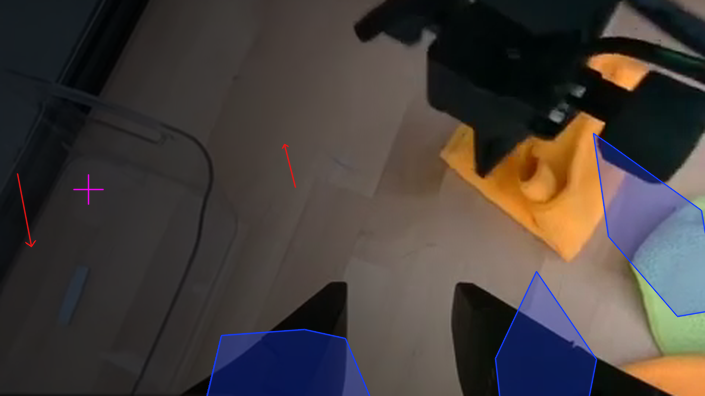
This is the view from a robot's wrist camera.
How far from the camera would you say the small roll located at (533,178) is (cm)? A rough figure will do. Around 34 centimeters.
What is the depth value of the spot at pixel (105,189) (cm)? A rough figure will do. Around 38 centimeters.
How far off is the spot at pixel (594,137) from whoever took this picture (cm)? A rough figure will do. Around 36 centimeters.
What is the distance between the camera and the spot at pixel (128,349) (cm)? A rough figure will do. Around 34 centimeters.
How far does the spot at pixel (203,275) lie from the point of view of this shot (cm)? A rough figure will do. Around 36 centimeters.
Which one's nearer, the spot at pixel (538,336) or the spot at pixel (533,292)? The spot at pixel (538,336).
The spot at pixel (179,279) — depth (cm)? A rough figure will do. Around 36 centimeters.
